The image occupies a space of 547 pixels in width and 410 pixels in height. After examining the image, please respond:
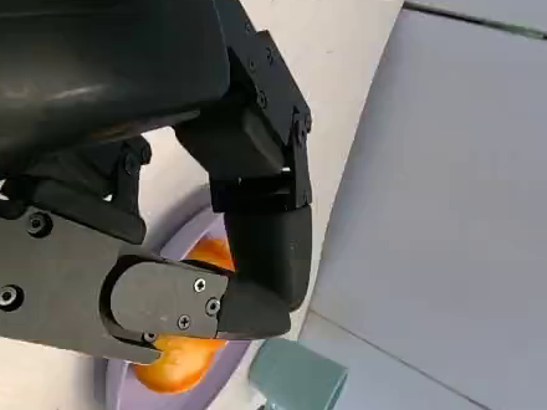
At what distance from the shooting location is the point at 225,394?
504mm

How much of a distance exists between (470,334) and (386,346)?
4.01 inches

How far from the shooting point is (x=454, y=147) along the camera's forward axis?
52.2 centimetres

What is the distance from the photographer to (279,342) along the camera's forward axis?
0.554 metres

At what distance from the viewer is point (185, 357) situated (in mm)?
251

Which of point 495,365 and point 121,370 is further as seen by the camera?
point 495,365

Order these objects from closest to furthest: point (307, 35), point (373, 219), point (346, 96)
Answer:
point (307, 35) < point (346, 96) < point (373, 219)

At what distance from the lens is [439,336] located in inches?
22.51

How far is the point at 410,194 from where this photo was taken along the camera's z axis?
21.84 inches

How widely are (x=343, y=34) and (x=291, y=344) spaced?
0.333 metres

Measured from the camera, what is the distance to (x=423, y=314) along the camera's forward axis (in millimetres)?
578

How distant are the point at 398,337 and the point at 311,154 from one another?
0.277 meters

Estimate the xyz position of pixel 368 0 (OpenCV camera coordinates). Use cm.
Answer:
(8.1, -17.6, 43.1)

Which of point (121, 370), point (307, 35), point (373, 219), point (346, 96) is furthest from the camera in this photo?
point (373, 219)

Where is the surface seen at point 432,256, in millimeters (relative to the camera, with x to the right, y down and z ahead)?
(175, 58, 558)

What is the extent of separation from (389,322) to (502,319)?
12.5 centimetres

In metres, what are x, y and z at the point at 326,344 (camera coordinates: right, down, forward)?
(0.070, 0.188, 0.655)

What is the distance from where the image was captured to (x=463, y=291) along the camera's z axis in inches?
21.58

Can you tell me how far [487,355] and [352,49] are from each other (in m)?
0.362

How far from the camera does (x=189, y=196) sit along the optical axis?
302 mm

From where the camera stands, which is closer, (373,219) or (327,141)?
(327,141)

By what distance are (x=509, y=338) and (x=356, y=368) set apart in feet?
0.629
